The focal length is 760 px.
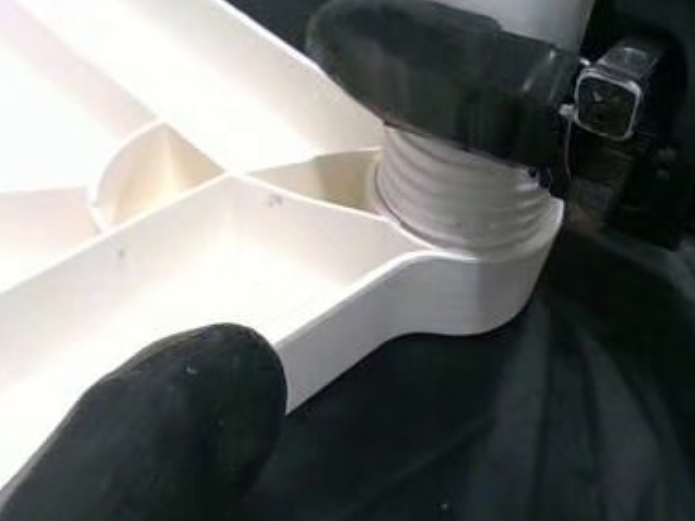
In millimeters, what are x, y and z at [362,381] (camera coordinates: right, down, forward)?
(4, 31, 192)

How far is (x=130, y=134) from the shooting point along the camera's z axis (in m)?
0.227

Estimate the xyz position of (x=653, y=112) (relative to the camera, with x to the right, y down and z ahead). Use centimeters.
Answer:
(5.3, -2.6, 12.6)

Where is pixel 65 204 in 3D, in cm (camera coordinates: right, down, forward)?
(-6.7, -1.3, 19.0)

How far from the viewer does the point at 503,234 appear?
0.184m

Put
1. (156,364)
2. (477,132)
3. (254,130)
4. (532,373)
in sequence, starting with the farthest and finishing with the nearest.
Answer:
(254,130)
(532,373)
(477,132)
(156,364)

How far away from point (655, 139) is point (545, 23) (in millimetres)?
35

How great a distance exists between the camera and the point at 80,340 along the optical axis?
0.173 meters

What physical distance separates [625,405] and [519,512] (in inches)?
1.79

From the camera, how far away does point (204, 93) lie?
238mm

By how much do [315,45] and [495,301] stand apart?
80mm

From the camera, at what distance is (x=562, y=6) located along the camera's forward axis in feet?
0.473

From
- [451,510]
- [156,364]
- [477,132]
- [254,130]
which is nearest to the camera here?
[156,364]

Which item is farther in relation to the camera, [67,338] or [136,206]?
[136,206]

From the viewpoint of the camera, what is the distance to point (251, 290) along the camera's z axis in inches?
7.66

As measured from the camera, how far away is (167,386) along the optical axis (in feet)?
0.249

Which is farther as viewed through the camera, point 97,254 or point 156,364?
point 97,254

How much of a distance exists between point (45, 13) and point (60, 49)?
24mm

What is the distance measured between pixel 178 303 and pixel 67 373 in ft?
0.102

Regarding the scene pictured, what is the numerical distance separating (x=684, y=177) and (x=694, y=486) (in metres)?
0.091

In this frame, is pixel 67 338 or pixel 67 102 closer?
pixel 67 338

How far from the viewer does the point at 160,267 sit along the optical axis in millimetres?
185

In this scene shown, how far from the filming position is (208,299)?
191 mm
